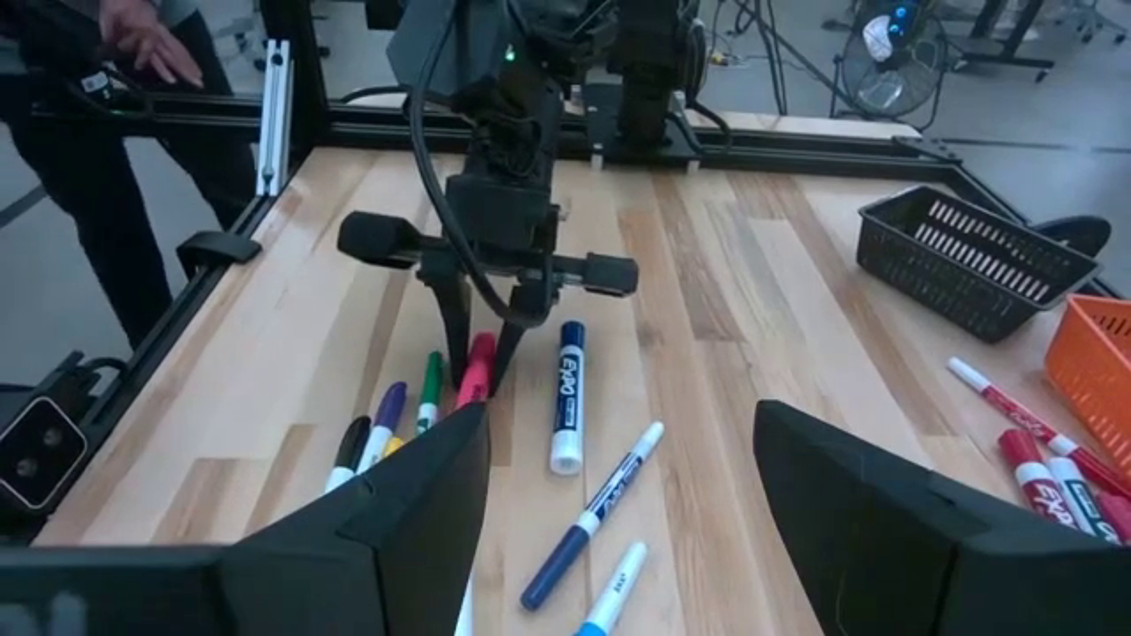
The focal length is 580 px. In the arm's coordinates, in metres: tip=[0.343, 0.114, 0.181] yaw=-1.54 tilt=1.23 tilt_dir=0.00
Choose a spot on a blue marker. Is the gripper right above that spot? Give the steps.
Blue marker: pixel (568, 447)
Going straight down, the gripper lands: below the image
Offset right in the image: about 0.008 m
Offset up in the image: about 0.132 m
Image right, in the arm's axes = (cos(yaw), sin(yaw)) = (cos(-1.54), sin(-1.54)) = (0.031, -1.000)
Image up, in the arm's axes = (-sin(yaw), cos(yaw)) = (1.000, 0.031)
Move = offset right * image right + offset up * image up = 0.008 * (0.031, -1.000) + 0.132 * (1.000, 0.031) = (0.132, -0.004) m
New position = tip + move = (0.343, 0.114) + (0.132, -0.004) = (0.475, 0.110) m
Distance to move = sqrt(0.132^2 + (-0.004)^2) = 0.132 m
Lined up (within 0.02 m)? 0.132 >= 0.02, so no
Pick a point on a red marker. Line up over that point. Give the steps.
Red marker: pixel (1018, 447)
Going straight down, the gripper lands: below the image
Offset right in the image: about 0.289 m
Offset up in the image: about 0.148 m
Image right, in the arm's axes = (cos(yaw), sin(yaw)) = (cos(-1.54), sin(-1.54)) = (0.031, -1.000)
Image up, in the arm's axes = (-sin(yaw), cos(yaw)) = (1.000, 0.031)
Move = offset right * image right + offset up * image up = 0.289 * (0.031, -1.000) + 0.148 * (1.000, 0.031) = (0.157, -0.284) m
New position = tip + move = (0.343, 0.114) + (0.157, -0.284) = (0.500, -0.170) m
Distance to move = sqrt(0.157^2 + (-0.284)^2) = 0.325 m
Lined up before the move (within 0.02 m)? 0.325 >= 0.02, so no
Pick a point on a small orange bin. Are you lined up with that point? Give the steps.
Small orange bin: pixel (1089, 350)
Going straight down, the gripper lands: below the image
Offset right in the image: about 0.357 m
Offset up in the image: about 0.209 m
Image right, in the arm's axes = (cos(yaw), sin(yaw)) = (cos(-1.54), sin(-1.54)) = (0.031, -1.000)
Image up, in the arm's axes = (-sin(yaw), cos(yaw)) = (1.000, 0.031)
Move = offset right * image right + offset up * image up = 0.357 * (0.031, -1.000) + 0.209 * (1.000, 0.031) = (0.220, -0.351) m
New position = tip + move = (0.343, 0.114) + (0.220, -0.351) = (0.563, -0.237) m
Distance to move = sqrt(0.220^2 + (-0.351)^2) = 0.414 m
Lined up (within 0.02 m)? 0.414 >= 0.02, so no
